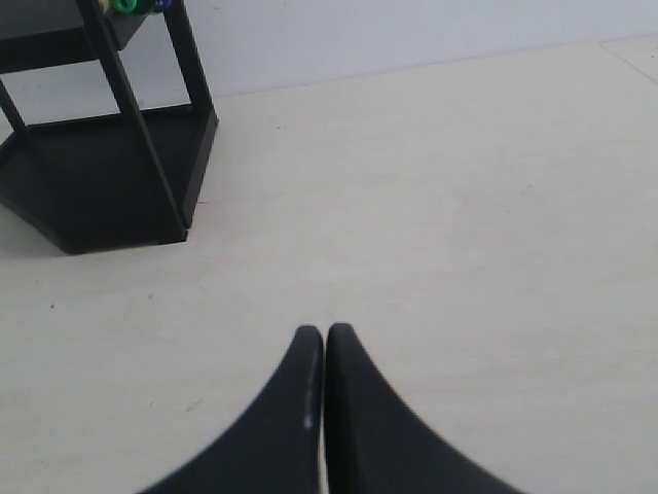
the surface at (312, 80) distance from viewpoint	66 centimetres
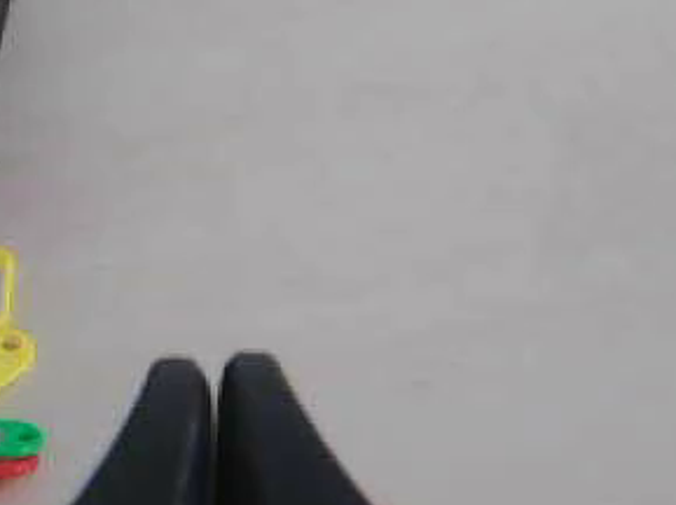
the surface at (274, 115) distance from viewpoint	47 centimetres
